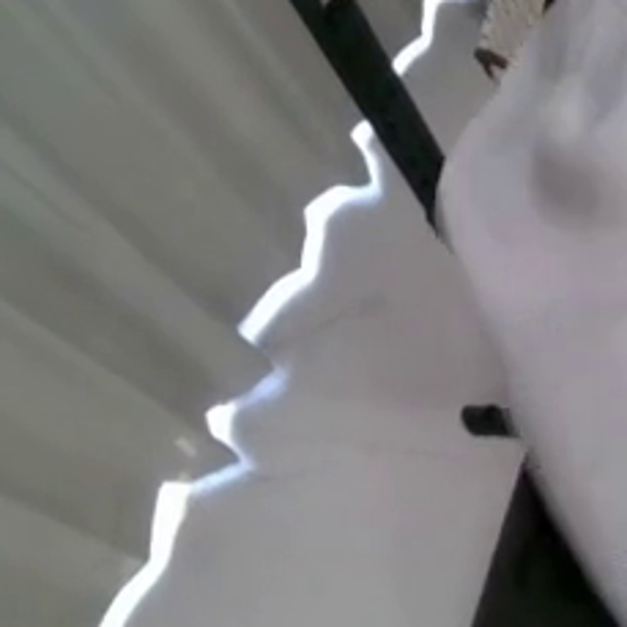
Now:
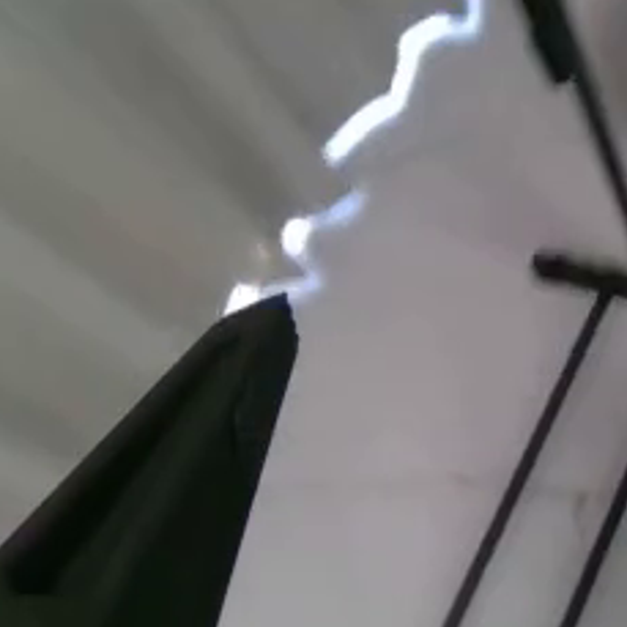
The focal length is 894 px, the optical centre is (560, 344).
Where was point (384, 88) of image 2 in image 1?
[295, 263]
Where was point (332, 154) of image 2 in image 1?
[250, 331]
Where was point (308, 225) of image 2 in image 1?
[232, 408]
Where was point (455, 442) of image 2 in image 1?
[409, 613]
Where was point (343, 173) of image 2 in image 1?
[264, 349]
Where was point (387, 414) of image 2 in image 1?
[336, 594]
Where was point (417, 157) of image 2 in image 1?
[335, 325]
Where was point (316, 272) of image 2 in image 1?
[248, 454]
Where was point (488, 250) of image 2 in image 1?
[417, 410]
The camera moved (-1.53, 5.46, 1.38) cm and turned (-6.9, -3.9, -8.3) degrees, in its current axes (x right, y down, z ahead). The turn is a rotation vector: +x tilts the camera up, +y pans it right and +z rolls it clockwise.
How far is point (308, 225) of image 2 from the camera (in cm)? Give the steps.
Same point in image 1: (232, 408)
Lens distortion: small
Corrected for the turn = (232, 408) rotated by (6.9, 3.9, 8.3) degrees = (301, 258)
Parallax in y = 258 − 225 = 33 px
Pixels from centre = 258 − 344 = -86 px
Depth = (focal length × move down − pixels from centre × move ahead) ÷ parallax = (894 × 5.46 − (-86) × 1.38) ÷ 33 = (4881.24 − (-118.68)) ÷ 33 = 4999.92 ÷ 33 = 151.5 cm
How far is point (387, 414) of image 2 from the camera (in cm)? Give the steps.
Same point in image 1: (336, 594)
Lens distortion: small
Corrected for the turn = (336, 594) rotated by (6.9, 3.9, 8.3) degrees = (379, 450)
Parallax in y = 450 − 414 = 36 px
Pixels from centre = 450 − 344 = 106 px
Depth = (focal length × move down − pixels from centre × move ahead) ÷ parallax = (894 × 5.46 − 106 × 1.38) ÷ 36 = (4881.24 − 146.28) ÷ 36 = 4734.96 ÷ 36 = 131.5 cm
